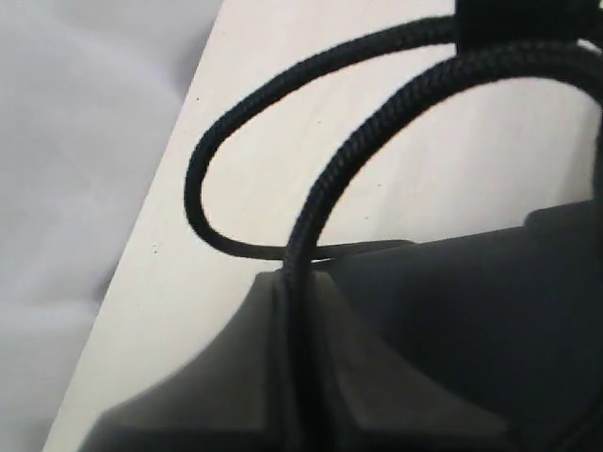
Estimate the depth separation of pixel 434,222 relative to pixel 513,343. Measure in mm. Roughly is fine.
~97 mm

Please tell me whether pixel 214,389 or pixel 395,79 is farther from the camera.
pixel 395,79

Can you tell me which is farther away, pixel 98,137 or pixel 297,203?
pixel 98,137

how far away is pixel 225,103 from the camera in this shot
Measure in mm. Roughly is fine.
~412 mm

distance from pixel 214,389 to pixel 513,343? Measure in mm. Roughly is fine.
~128 mm

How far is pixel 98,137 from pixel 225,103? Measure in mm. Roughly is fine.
~110 mm

